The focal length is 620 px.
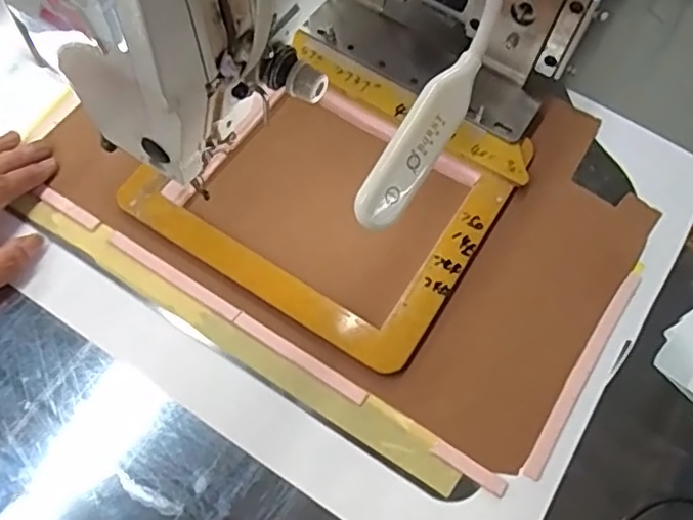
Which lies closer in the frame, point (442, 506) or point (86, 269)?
point (442, 506)

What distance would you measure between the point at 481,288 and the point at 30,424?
30.5 cm

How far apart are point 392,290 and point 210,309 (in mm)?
124

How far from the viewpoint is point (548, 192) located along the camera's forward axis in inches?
18.47

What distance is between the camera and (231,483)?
37.5 centimetres

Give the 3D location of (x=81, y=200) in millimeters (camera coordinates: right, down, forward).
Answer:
(-192, -43, 449)

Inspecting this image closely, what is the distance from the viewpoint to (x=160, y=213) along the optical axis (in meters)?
0.443

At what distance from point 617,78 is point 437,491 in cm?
38.2

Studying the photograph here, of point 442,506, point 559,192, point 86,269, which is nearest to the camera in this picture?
point 442,506

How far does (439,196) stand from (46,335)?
287 millimetres

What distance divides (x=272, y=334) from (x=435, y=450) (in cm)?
12.8

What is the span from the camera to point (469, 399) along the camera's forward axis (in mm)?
403

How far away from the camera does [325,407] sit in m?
0.398

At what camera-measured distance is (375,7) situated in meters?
0.519

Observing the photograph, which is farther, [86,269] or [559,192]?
[559,192]

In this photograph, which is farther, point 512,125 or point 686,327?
point 512,125

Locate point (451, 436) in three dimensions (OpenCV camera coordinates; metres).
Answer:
(0.067, 0.111, 0.392)

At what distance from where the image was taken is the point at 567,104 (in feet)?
1.655

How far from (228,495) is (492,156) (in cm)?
30.2

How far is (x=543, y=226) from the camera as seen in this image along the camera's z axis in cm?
45.8

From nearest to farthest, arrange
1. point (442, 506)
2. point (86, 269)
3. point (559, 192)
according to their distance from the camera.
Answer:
point (442, 506) → point (86, 269) → point (559, 192)

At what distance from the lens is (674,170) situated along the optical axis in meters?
0.489

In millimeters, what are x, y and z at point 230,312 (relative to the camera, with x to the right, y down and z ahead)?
(-78, 35, 417)
